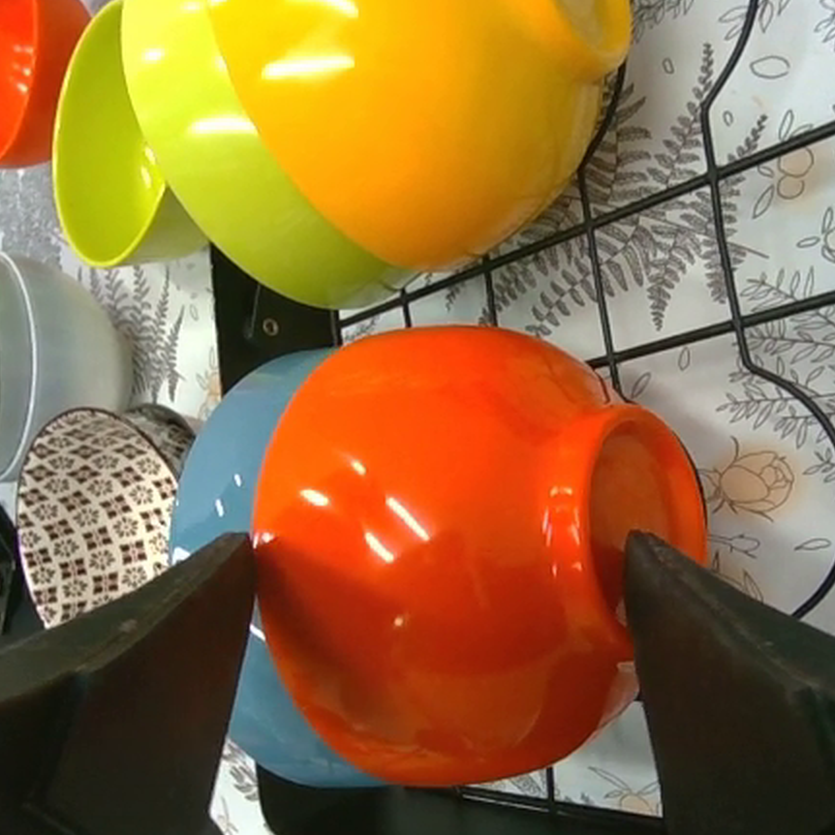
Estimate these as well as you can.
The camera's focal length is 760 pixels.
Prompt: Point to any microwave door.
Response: No microwave door in view, so I can't say.

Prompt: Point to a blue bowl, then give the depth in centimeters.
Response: (217,463), 15.6 cm

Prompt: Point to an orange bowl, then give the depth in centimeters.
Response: (431,541), 12.7 cm

